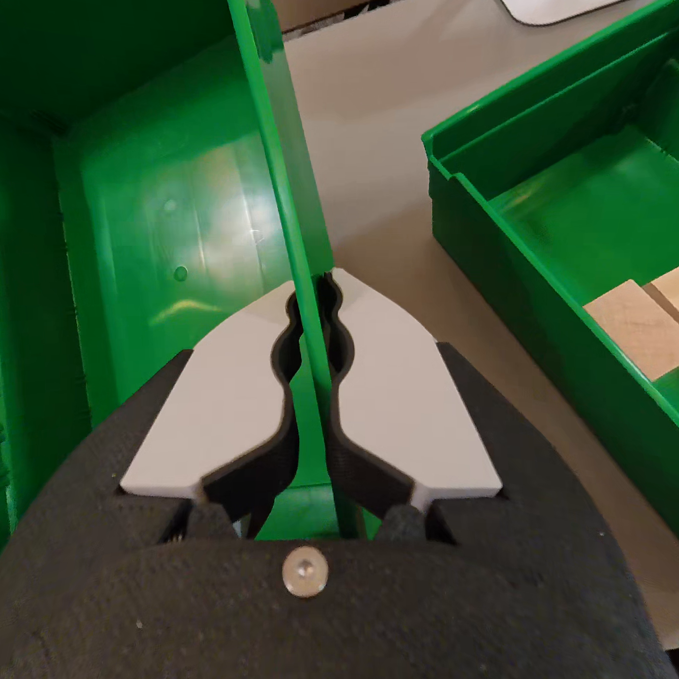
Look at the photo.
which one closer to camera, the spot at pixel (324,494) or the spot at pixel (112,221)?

the spot at pixel (324,494)

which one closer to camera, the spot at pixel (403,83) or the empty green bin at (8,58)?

the empty green bin at (8,58)

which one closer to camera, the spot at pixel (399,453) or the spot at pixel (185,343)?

the spot at pixel (399,453)

